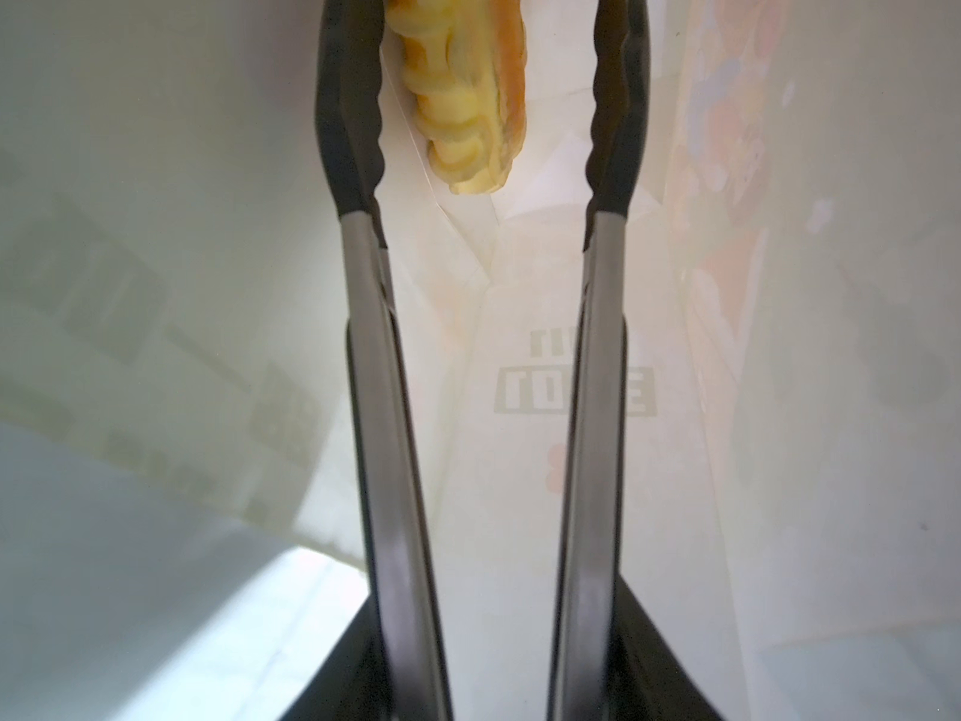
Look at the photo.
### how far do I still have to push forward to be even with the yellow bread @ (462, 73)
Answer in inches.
5.0 in

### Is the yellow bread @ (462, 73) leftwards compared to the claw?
yes

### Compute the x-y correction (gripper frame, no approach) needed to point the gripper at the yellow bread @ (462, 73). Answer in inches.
left 0.5 in, then up 4.3 in

